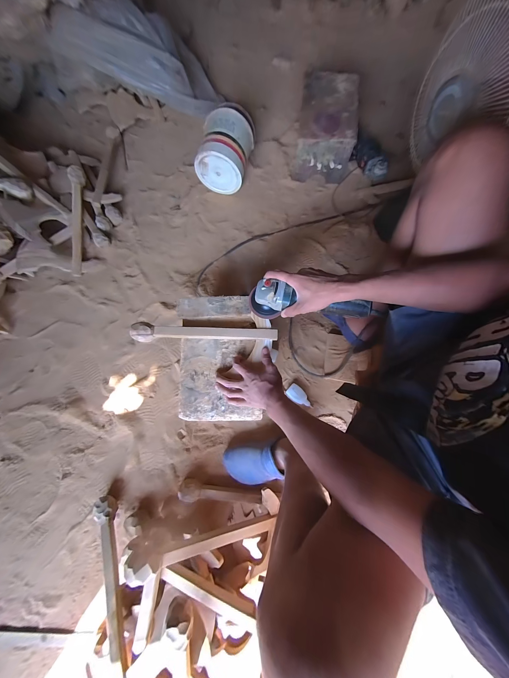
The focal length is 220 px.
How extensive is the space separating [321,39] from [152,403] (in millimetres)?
1756

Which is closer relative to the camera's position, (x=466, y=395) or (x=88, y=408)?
(x=466, y=395)

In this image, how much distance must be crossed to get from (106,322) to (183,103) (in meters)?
0.909

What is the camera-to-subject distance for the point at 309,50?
1020 mm

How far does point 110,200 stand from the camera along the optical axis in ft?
2.797

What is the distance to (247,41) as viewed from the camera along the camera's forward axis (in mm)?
1005

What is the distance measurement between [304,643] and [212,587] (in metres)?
0.422

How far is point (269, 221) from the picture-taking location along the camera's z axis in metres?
0.886

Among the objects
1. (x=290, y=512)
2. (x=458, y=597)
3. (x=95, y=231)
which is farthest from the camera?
(x=95, y=231)

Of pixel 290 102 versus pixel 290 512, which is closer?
pixel 290 512

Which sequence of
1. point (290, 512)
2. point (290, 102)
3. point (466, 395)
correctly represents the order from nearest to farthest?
point (466, 395) < point (290, 512) < point (290, 102)

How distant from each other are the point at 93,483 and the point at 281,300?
2.482 ft

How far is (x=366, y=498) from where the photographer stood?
248 mm

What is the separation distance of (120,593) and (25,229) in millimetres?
1011

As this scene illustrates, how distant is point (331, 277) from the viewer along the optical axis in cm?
42.9

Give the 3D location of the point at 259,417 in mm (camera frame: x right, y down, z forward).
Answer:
(13, 192, 548)

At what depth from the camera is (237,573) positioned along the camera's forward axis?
0.573 m

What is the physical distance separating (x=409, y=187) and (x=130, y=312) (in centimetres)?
114.9

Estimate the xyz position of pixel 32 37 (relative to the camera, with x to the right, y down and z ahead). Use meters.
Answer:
(-0.688, -0.936, 0.693)

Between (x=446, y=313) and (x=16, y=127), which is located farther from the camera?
(x=16, y=127)

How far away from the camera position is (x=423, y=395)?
0.378m

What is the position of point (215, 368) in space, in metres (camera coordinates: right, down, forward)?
(-0.102, 0.075, 0.579)

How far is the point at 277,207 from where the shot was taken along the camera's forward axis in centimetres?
88.7
